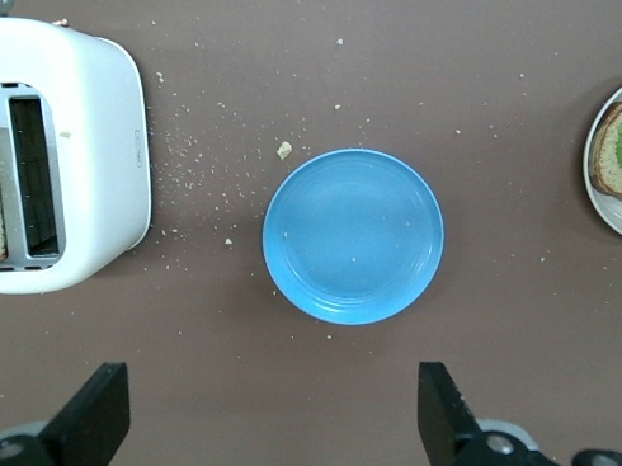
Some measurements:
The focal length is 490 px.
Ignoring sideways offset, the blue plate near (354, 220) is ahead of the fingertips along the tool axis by 38.8 cm.
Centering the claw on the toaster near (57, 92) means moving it 18.0 cm to the left and 11.6 cm up.
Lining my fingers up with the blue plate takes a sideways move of 6.4 cm to the right.
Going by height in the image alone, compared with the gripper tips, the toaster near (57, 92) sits higher.
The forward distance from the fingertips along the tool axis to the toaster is 22.1 cm.
